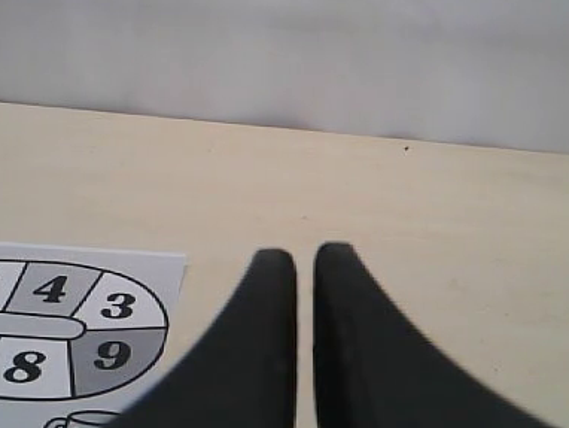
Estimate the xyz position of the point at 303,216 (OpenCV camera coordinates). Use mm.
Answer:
(15, 2, 578)

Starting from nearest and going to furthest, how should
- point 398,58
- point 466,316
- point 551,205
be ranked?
point 466,316, point 551,205, point 398,58

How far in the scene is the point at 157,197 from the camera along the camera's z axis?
0.586 m

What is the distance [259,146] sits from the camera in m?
0.679

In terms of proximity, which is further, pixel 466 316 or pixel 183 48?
pixel 183 48

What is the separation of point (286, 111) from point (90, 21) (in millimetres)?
207

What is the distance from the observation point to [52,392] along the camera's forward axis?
0.407 meters

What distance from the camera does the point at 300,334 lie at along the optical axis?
0.373 feet

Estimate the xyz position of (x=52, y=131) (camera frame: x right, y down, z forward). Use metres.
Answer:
(-0.213, -0.075, 0.671)

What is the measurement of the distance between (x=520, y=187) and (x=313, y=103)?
0.206 m

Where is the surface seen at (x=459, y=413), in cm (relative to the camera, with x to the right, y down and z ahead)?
(1.6, 1.8, 7.0)

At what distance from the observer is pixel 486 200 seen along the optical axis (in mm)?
626

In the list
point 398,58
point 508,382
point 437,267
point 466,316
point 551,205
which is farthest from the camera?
point 398,58

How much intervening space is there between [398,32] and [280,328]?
617mm

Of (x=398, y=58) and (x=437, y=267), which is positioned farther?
(x=398, y=58)

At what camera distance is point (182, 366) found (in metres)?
0.081

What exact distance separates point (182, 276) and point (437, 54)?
1.105 ft

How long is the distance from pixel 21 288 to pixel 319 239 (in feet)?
0.688

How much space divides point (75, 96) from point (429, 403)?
69.8 centimetres

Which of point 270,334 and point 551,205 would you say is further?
point 551,205

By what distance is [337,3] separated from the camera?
0.658m

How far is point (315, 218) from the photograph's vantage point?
57.9 centimetres

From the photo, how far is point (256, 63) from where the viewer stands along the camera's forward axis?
69.3 centimetres
